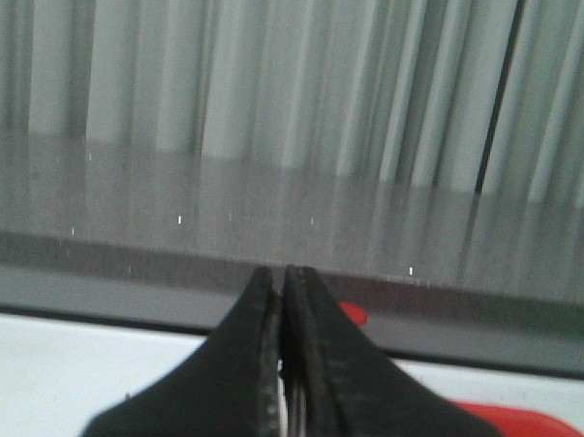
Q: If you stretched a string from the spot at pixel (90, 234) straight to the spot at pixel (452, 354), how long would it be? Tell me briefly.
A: Roughly 44.8 cm.
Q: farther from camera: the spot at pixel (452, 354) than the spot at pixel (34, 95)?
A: nope
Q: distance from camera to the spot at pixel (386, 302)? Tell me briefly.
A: Depth: 55.7 cm.
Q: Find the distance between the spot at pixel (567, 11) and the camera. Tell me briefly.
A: The camera is 111.3 cm from the spot at pixel (567, 11).
